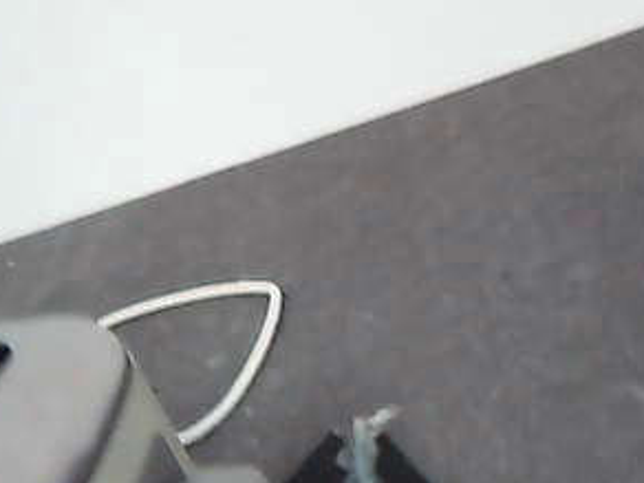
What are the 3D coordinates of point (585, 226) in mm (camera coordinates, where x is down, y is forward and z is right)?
(-9, 595, 160)

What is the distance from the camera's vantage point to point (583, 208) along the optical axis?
23.98 inches

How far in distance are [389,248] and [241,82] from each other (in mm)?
231

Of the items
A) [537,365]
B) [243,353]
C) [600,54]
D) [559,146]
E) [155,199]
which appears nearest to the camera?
[537,365]

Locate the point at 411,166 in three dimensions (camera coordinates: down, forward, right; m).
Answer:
(-0.055, 0.731, 0.066)

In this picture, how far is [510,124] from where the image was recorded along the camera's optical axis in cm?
73.3

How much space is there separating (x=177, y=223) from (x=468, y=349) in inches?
12.52

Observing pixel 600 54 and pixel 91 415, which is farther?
pixel 600 54

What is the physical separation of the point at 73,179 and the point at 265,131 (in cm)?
16.4

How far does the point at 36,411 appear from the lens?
0.297 meters

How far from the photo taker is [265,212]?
2.450 feet

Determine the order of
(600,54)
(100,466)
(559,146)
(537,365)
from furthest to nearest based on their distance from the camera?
1. (600,54)
2. (559,146)
3. (537,365)
4. (100,466)

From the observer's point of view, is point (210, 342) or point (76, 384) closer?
point (76, 384)

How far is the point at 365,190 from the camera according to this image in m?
0.723

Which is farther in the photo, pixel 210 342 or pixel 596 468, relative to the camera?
pixel 210 342

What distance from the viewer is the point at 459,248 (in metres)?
0.620

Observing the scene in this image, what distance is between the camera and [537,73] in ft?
2.591

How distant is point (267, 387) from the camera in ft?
1.867

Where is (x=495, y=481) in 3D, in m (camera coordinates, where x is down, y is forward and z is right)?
(0.111, 0.452, 0.080)

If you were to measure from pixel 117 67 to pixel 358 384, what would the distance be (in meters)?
0.373

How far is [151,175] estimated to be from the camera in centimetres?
84.0

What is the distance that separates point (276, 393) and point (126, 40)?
348 millimetres

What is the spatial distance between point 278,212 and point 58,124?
0.205m
